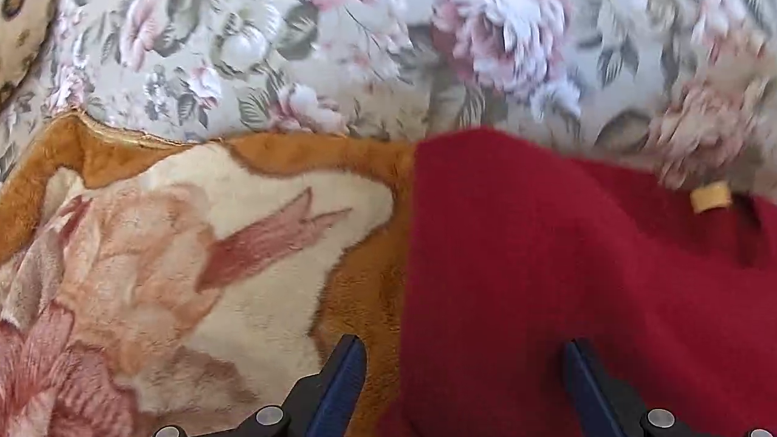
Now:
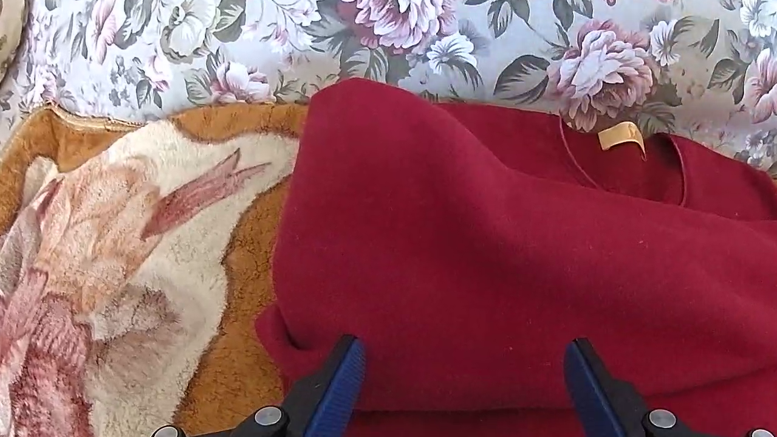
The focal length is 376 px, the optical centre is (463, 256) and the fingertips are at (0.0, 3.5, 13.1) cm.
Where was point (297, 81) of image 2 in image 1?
[376, 113]
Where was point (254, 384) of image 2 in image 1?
out of view
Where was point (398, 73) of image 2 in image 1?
[495, 116]
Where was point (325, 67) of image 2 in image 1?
[412, 101]
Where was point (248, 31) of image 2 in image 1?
[320, 51]
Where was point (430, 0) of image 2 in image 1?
[539, 39]
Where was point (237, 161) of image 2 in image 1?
[310, 202]
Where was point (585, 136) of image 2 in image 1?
[674, 194]
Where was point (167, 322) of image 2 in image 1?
[242, 403]
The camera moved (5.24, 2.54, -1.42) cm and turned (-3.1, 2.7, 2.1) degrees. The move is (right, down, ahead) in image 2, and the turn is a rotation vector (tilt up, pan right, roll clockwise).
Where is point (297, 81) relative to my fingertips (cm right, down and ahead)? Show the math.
Match in image 1: (376, 113)
Lens distortion: too large to triangulate
Depth ≈ 23.9 cm
Right of the camera ≈ -12.3 cm
Down from the camera ≈ -13.1 cm
Offset = (right, down, depth) - fingertips = (-12.3, -13.1, 23.9) - (0.0, 3.5, 13.1) = (-12.3, -16.6, 10.8) cm
Would the fingertips close on that exact spot? no
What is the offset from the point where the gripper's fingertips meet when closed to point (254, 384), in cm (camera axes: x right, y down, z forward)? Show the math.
Match in image 1: out of view, so can't triangulate
Depth ≈ 13.7 cm
Right of the camera ≈ -9.0 cm
Down from the camera ≈ 5.5 cm
Offset = (right, down, depth) - fingertips = (-9.0, 5.5, 13.7) - (0.0, 3.5, 13.1) = (-9.0, 2.0, 0.6) cm
Would the fingertips close on that exact spot? no
